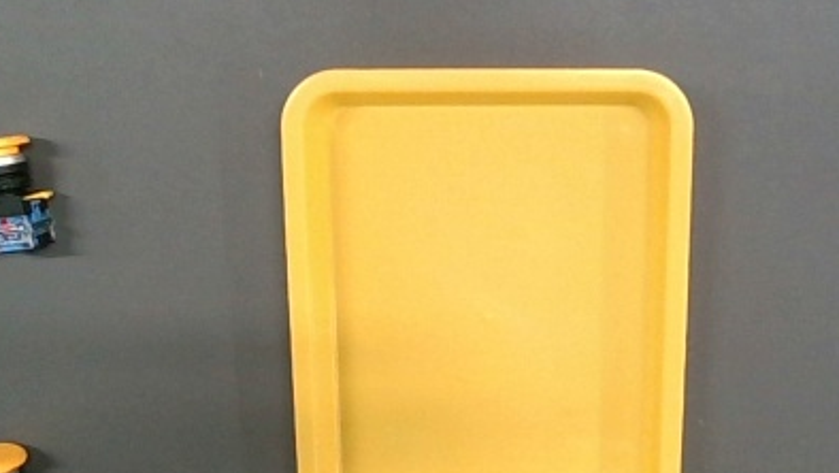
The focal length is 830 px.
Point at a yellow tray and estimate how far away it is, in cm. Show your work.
Pixel: (486, 220)
Edges: (290, 311), (684, 311)
Size in pixels = 684 − 290 = 394 px
Actual size ≈ 26.5 cm
Depth = focal length × actual size / size in pixels = 830 × 26.5 / 394 = 55.8 cm
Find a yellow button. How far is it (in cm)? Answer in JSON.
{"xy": [3, 457], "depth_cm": 59.5}
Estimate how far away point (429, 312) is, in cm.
58.1
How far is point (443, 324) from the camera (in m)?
0.583
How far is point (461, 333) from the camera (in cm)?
58.3
